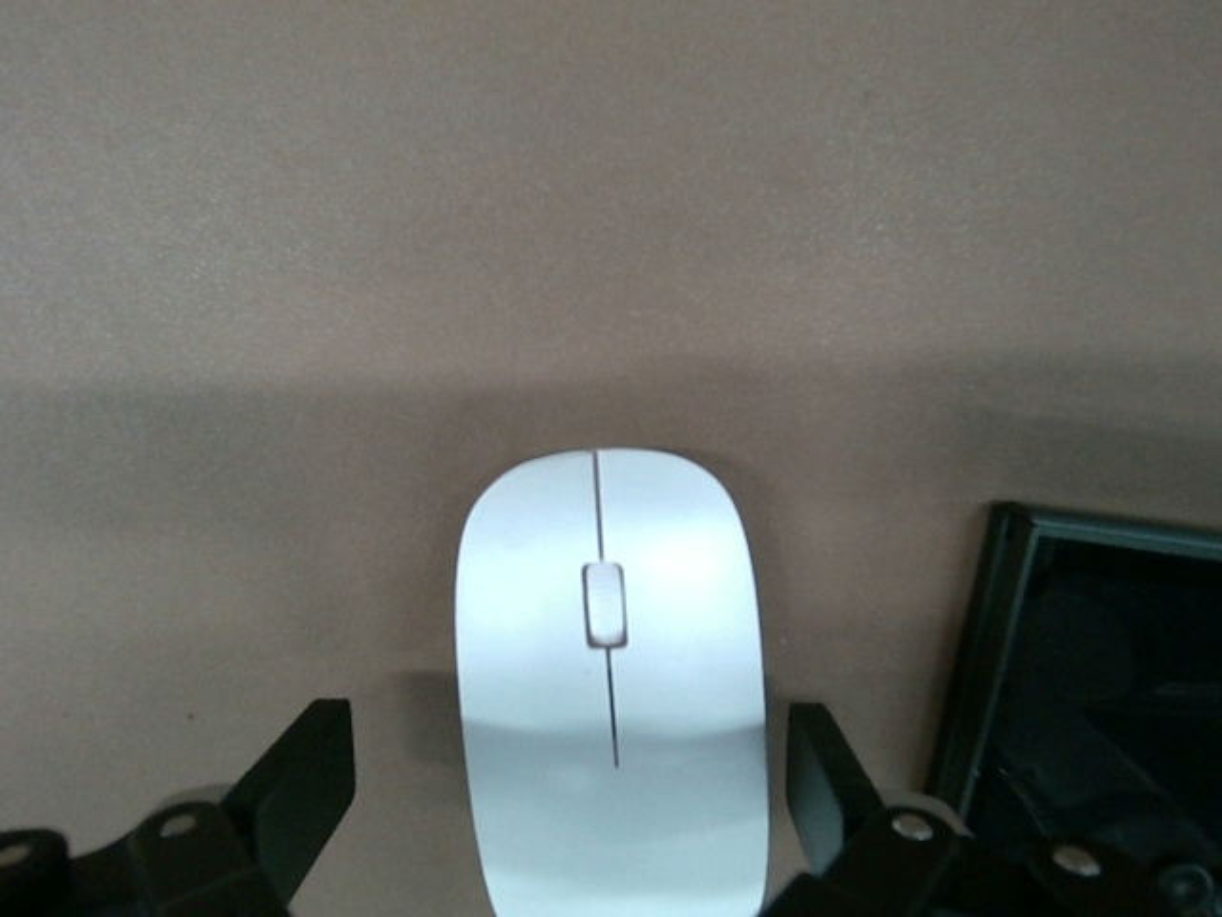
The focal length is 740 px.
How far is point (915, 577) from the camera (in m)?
0.15
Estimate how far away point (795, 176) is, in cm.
13.8
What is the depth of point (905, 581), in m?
0.15
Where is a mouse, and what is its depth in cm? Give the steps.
Location: (608, 650)
Endpoints: (459, 691), (762, 679)
Apparent span = sqrt((762 - 459)^2 + (691 - 679)^2) = 303 px
True span: about 5.4 cm
Depth = focal length * true span / apparent span = 740 * 5.4 / 303 = 13.2 cm
